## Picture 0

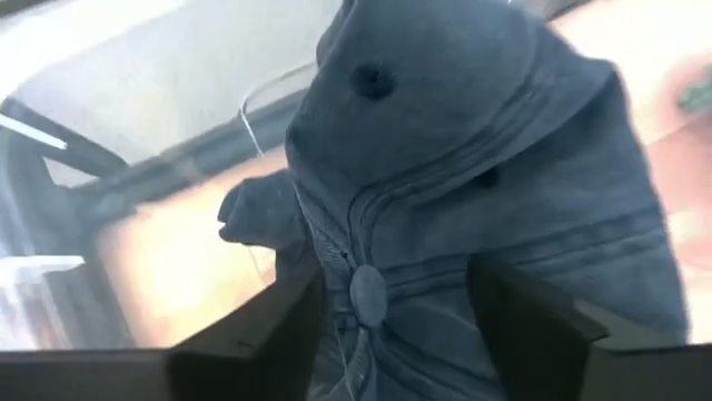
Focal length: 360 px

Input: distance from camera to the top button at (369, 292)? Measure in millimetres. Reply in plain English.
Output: Roughly 107 mm.
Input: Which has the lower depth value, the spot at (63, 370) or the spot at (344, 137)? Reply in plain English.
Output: Should be the spot at (63, 370).
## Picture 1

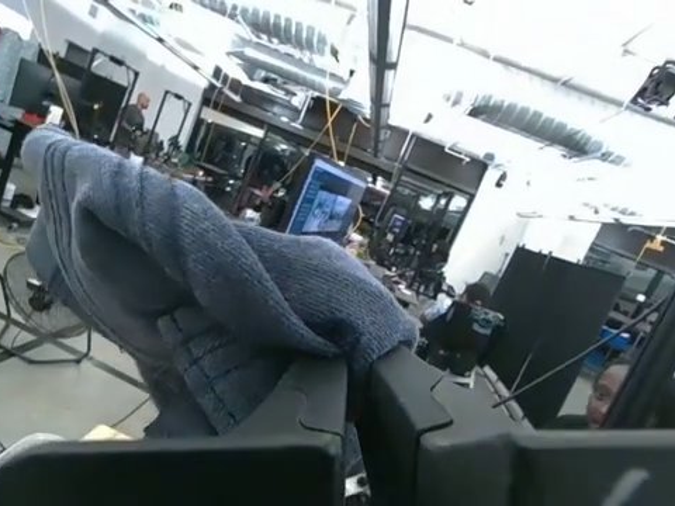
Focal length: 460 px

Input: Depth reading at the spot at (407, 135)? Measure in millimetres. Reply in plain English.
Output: Somewhere near 5583 mm.
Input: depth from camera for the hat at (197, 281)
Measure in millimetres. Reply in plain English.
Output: The hat at (197, 281) sits about 94 mm away.
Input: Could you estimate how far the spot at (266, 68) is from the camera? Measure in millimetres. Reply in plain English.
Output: About 5555 mm.
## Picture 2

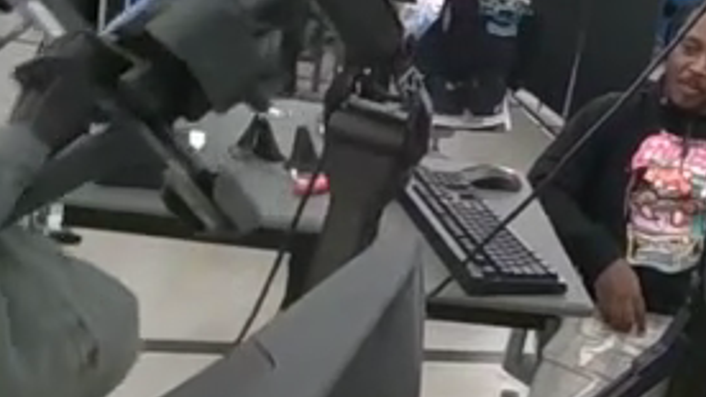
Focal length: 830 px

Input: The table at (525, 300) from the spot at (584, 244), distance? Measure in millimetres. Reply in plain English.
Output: About 538 mm apart.
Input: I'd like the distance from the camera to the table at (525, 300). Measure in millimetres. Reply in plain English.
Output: About 1194 mm.
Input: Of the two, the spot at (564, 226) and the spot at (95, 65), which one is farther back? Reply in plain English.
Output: Farther: the spot at (564, 226)
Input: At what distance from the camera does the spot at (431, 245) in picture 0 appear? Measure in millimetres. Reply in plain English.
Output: Roughly 109 mm from the viewpoint.
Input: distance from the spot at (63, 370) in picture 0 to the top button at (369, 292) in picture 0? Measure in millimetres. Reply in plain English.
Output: The distance is about 79 mm.
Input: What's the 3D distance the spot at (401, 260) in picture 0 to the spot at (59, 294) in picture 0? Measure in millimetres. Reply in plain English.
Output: Close to 230 mm.
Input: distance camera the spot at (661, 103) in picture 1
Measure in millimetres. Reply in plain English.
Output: The depth is 3751 mm.
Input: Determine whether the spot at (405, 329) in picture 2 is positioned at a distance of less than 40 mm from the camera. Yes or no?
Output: no
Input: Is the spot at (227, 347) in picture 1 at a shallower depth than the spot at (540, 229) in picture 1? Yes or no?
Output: yes
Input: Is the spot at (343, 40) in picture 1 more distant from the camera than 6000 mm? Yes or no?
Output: no
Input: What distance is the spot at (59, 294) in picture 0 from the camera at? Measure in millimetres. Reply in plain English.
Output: Somewhere near 221 mm.
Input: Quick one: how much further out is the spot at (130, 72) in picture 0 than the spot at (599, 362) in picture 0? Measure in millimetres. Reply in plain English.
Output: Close to 195 mm.
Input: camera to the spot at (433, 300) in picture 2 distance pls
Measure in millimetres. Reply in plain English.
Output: 1192 mm from the camera.
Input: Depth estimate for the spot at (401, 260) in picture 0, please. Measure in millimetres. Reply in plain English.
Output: Estimated at 109 mm.
